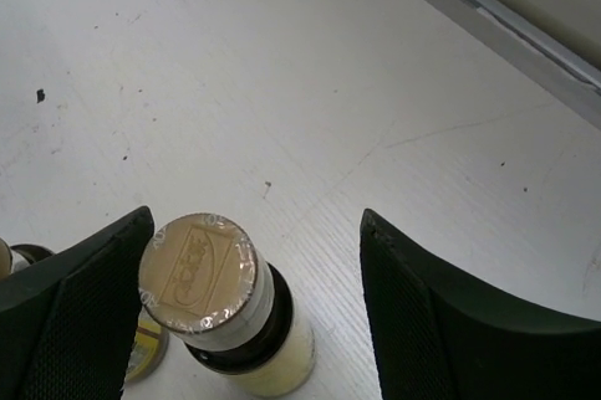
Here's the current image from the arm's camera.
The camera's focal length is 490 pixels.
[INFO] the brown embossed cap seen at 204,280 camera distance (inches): 4.2
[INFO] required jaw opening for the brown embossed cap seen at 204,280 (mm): 26
